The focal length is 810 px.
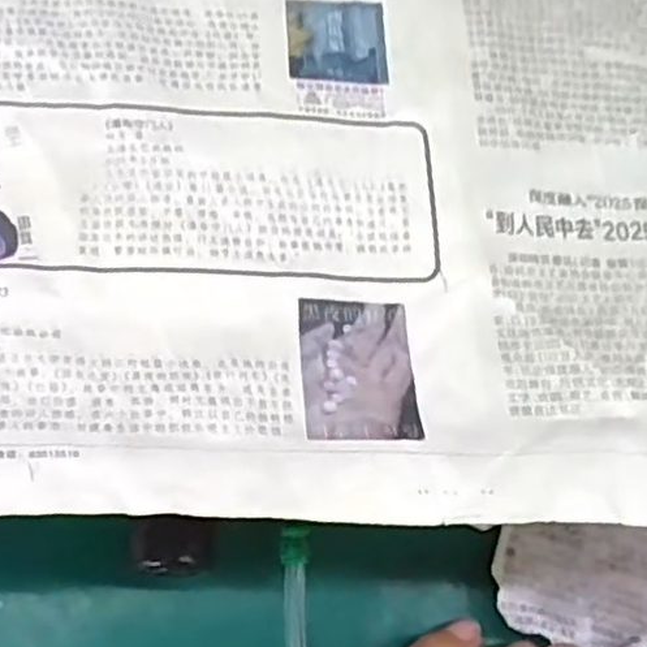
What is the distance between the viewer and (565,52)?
0.27 metres

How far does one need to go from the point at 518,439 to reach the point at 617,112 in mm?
114

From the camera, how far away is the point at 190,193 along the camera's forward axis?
8.83 inches

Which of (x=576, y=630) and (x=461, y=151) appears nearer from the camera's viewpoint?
(x=461, y=151)

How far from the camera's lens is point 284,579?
9.94 inches

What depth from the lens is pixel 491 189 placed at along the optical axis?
0.24 m

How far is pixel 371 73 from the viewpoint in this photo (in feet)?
0.84

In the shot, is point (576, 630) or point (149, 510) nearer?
point (149, 510)

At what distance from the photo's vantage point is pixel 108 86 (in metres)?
0.23

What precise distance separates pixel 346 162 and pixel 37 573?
0.16 metres

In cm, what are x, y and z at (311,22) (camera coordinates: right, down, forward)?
(-0.5, -8.9, 25.9)

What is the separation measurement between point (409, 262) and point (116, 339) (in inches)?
3.28

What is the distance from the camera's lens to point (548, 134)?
0.843 ft

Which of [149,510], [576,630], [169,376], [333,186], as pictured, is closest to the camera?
[149,510]

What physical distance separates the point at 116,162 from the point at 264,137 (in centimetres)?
4.2

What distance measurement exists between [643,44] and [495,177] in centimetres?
7.5

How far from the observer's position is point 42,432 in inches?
7.27

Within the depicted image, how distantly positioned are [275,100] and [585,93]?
9.5cm

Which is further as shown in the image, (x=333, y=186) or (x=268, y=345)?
(x=333, y=186)

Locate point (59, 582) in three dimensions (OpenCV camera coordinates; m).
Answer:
(-0.087, 0.085, 0.249)

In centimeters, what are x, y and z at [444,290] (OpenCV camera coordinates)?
(3.2, -0.8, 23.0)

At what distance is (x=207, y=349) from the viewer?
207 millimetres

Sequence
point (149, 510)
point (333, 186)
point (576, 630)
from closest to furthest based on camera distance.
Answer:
point (149, 510) < point (333, 186) < point (576, 630)
